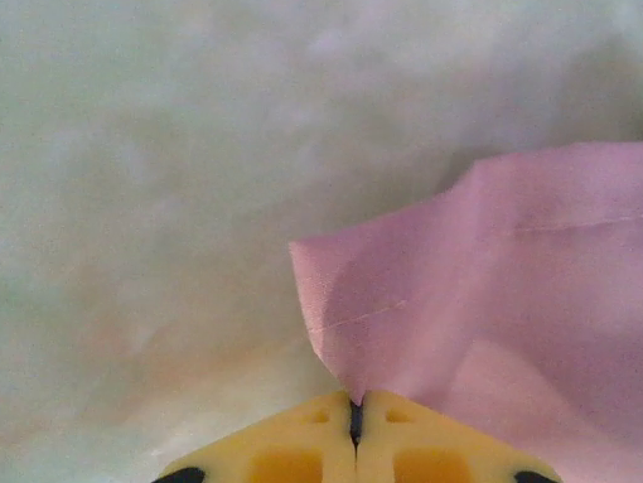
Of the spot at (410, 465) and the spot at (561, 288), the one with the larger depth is the spot at (561, 288).
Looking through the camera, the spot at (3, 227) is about 0.09 m away.
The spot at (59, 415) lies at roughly 0.09 m from the camera.
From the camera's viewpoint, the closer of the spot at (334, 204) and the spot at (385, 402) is the spot at (385, 402).
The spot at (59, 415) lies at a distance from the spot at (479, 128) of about 0.11 m.
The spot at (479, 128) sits 0.12 m from the camera.
